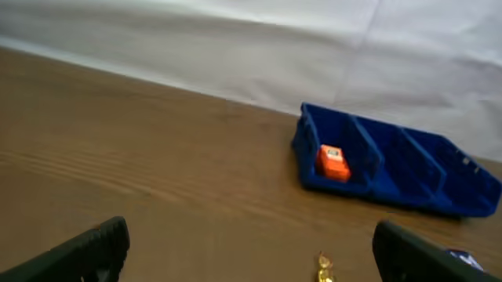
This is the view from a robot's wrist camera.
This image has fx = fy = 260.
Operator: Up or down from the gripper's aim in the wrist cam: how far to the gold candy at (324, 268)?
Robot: 18.7 cm down
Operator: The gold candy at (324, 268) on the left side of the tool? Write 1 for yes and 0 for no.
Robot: 0
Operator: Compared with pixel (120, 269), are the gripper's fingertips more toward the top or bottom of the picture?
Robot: top
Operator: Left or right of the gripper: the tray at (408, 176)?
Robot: right
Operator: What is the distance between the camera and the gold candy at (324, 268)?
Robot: approx. 29.2 cm
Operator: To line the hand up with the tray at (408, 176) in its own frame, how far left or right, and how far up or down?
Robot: 25.6 cm right; 17.0 cm down
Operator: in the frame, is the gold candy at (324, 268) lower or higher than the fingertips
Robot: lower
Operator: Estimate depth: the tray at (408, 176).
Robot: approx. 42.7 cm
